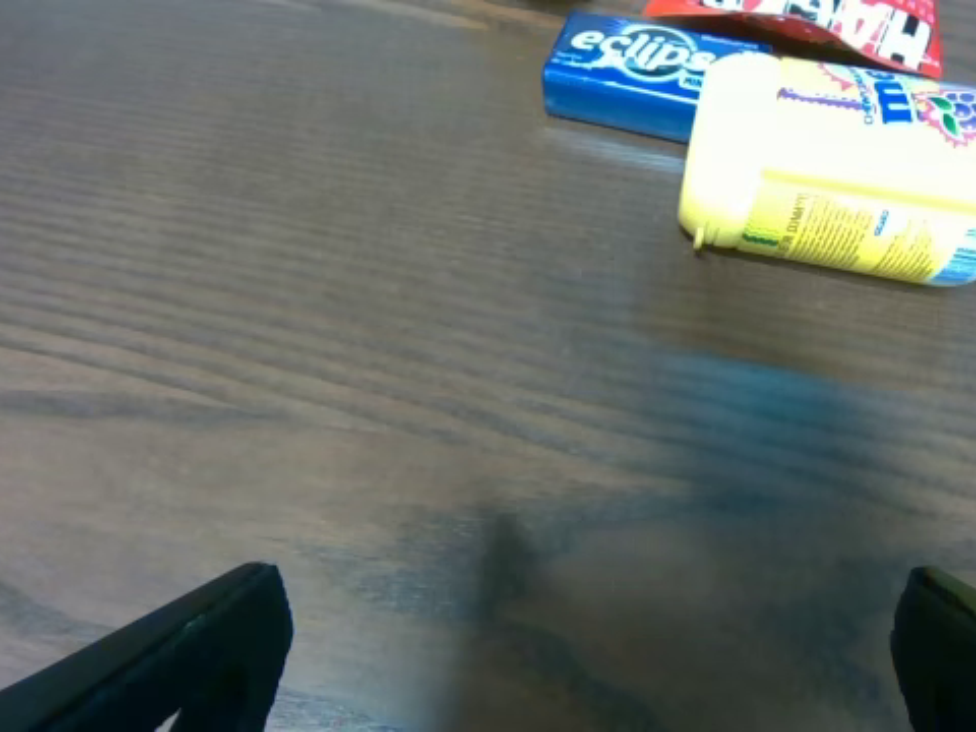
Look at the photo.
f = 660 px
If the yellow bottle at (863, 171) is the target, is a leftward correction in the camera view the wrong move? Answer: Yes
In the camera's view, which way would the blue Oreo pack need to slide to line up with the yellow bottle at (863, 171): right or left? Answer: Right
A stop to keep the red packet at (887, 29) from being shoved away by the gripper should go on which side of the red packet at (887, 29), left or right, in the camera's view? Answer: Right
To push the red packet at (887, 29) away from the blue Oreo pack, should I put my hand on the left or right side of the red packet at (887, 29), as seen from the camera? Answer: Left
